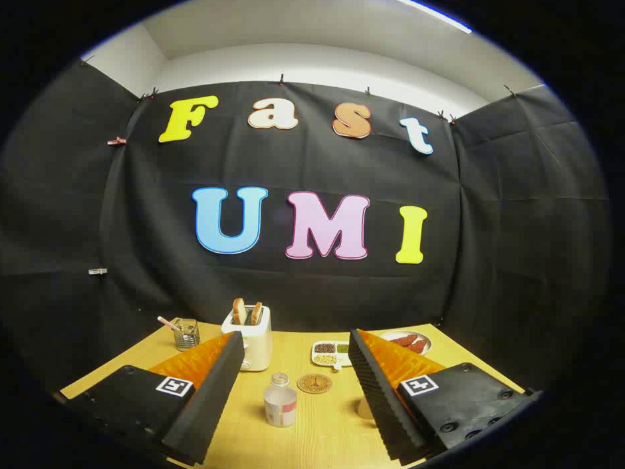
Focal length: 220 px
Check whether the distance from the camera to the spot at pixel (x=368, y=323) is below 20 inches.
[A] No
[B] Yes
[A] No

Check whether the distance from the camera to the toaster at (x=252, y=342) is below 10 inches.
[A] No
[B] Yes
[A] No

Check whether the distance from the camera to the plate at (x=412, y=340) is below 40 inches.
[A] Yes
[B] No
[A] Yes

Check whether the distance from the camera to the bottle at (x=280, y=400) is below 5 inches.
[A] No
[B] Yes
[A] No

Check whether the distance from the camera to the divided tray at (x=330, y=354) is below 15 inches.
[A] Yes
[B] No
[B] No

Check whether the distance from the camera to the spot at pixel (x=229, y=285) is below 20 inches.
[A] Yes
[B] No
[B] No

